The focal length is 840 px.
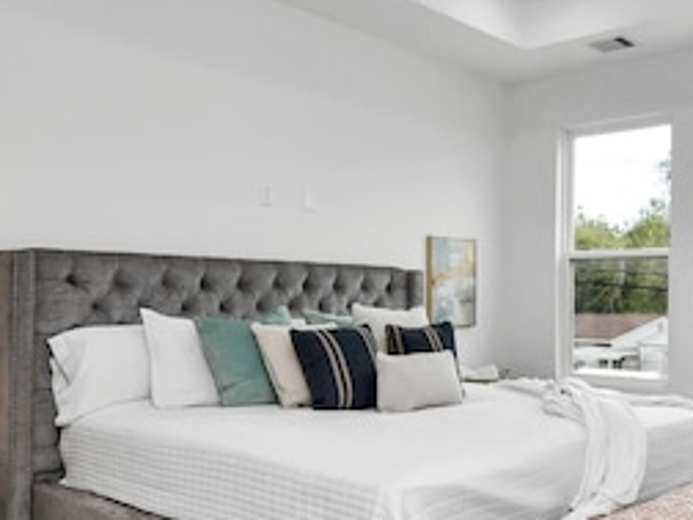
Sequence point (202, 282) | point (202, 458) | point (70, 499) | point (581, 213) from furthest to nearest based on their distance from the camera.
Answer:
point (581, 213), point (202, 282), point (70, 499), point (202, 458)

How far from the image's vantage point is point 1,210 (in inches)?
149

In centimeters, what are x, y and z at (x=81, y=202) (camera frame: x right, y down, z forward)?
(-109, -24, 398)

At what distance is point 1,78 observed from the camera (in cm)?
378

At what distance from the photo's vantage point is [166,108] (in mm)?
4224

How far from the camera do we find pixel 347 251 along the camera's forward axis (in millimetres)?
4895

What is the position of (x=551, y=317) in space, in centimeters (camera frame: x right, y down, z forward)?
(136, 38, 546)

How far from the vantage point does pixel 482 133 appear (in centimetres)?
565

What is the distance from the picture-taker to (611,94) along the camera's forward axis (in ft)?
17.0

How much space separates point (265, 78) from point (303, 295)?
3.71 ft

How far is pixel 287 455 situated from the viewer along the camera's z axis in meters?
2.57

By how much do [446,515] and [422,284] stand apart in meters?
2.87

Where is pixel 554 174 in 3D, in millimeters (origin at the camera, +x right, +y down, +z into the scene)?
(1388, -572, 5499)

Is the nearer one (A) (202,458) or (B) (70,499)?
(A) (202,458)

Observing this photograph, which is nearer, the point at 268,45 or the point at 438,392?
the point at 438,392

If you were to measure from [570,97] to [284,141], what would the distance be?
6.54 feet

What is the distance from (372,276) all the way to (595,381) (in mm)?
1643

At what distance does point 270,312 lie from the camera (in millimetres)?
4305

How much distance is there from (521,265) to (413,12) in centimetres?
195

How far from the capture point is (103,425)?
3406 millimetres

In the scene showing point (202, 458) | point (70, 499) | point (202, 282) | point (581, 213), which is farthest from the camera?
point (581, 213)

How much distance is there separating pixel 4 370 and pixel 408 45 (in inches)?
111
